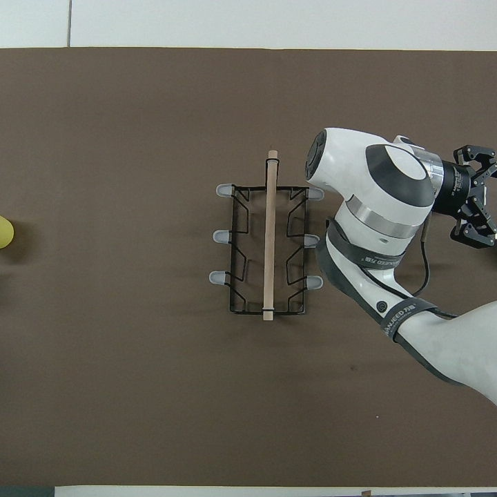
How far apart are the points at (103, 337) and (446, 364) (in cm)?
60.0
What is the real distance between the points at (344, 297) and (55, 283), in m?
0.517
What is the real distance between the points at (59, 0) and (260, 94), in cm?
43.5
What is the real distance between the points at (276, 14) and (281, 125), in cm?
22.4
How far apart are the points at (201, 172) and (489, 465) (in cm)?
72.3
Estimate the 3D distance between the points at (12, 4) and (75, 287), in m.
0.568
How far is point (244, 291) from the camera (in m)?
0.847
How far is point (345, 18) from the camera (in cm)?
91.3
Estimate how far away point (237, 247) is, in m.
0.849
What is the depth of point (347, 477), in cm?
81.4
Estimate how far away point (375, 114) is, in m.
0.886
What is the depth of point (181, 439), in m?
0.817
